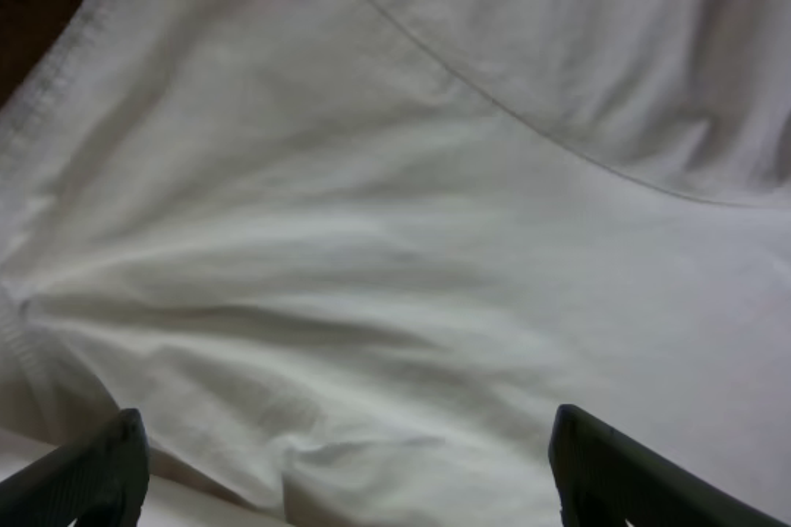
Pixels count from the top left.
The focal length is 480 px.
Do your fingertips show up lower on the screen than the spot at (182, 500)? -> nope
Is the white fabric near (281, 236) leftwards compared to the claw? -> yep
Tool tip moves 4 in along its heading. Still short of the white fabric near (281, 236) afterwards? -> nope
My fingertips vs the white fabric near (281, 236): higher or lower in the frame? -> lower
